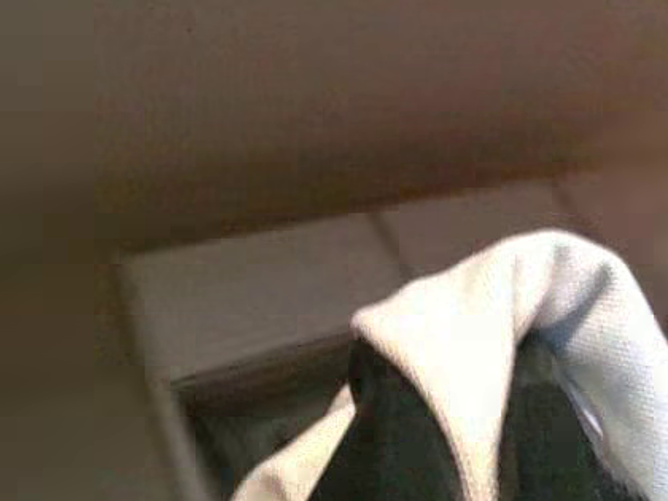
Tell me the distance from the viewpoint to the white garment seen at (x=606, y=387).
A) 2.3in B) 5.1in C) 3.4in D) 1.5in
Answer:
C
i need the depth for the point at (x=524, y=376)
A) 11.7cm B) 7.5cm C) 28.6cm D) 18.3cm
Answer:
B
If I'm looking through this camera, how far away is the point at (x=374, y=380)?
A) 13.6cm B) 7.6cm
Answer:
B
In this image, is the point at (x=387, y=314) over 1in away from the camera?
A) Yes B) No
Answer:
A
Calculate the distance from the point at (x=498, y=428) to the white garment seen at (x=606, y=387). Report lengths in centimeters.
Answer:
2.9cm
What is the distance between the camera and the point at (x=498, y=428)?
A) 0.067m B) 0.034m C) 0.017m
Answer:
A
